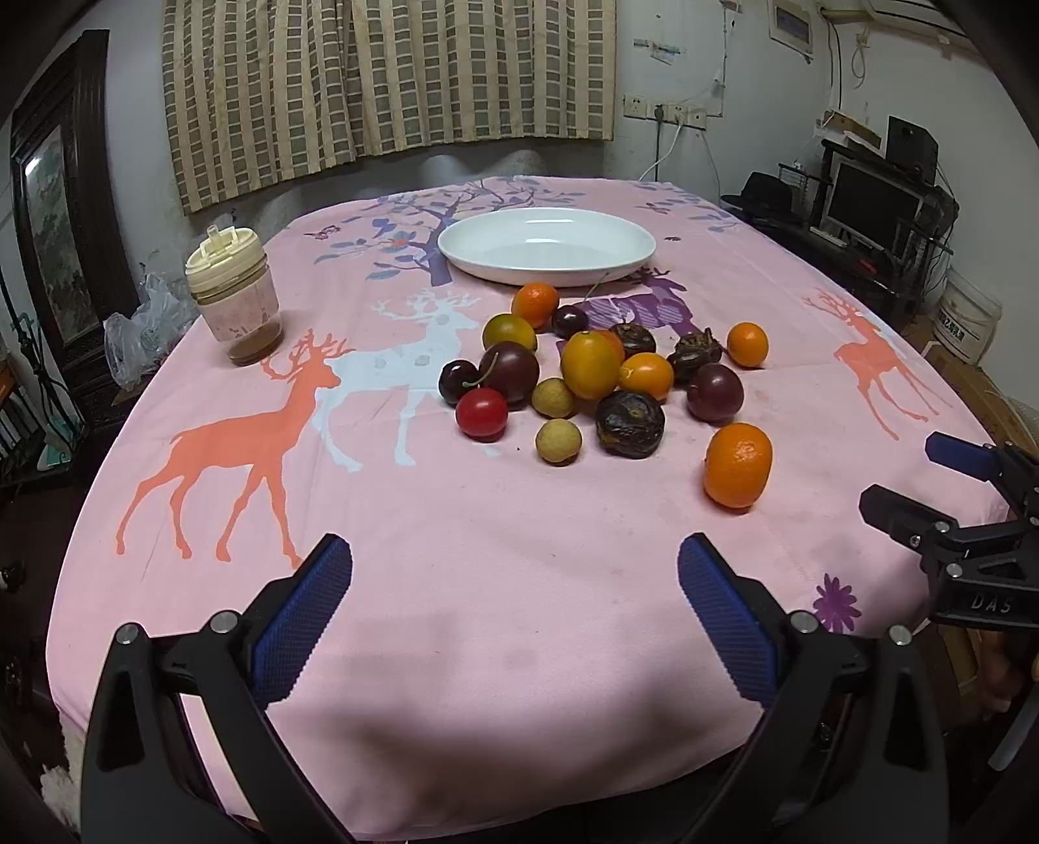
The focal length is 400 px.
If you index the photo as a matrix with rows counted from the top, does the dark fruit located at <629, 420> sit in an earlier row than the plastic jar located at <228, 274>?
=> no
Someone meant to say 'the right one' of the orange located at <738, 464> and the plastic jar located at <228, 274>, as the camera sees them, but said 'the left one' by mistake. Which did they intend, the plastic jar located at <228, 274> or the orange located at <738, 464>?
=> the orange
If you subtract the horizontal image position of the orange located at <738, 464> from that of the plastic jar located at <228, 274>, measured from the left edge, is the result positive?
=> no
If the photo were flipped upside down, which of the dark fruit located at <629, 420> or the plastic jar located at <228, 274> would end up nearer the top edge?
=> the dark fruit
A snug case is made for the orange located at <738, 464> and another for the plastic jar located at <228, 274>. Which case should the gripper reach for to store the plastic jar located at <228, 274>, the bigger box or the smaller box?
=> the bigger box
